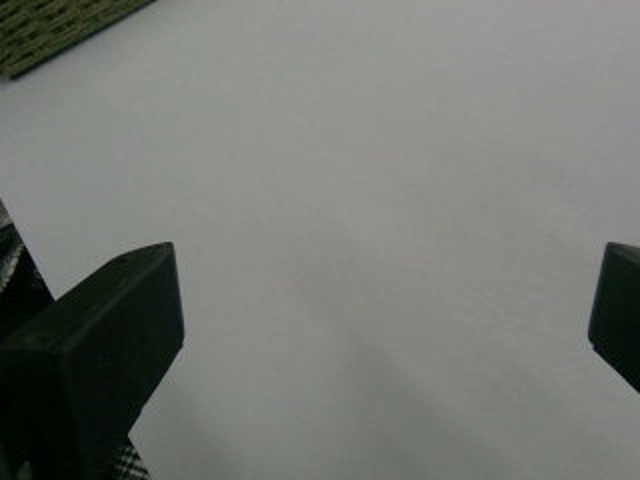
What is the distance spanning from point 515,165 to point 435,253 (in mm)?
68

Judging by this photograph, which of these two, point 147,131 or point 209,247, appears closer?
point 209,247

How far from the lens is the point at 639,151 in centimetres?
21.4

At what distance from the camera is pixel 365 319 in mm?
200

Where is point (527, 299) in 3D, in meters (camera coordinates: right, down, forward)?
(0.092, 0.026, 0.188)

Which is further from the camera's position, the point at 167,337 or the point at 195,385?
the point at 195,385

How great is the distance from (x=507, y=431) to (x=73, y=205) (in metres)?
0.268

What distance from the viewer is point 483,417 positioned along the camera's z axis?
16.9 centimetres

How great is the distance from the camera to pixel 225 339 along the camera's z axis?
21.0 cm

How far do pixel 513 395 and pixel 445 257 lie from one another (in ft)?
0.222

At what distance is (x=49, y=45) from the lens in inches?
13.96

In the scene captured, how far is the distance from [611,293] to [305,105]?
22.8 cm

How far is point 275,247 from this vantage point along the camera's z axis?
0.755 ft

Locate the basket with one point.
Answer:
(29, 31)

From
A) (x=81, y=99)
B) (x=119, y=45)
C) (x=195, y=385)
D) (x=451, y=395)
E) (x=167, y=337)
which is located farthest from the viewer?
(x=119, y=45)

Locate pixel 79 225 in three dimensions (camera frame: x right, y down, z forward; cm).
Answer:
(-14.3, -0.9, 26.6)

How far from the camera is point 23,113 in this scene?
13.09 inches

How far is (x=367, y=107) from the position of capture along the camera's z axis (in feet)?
0.878
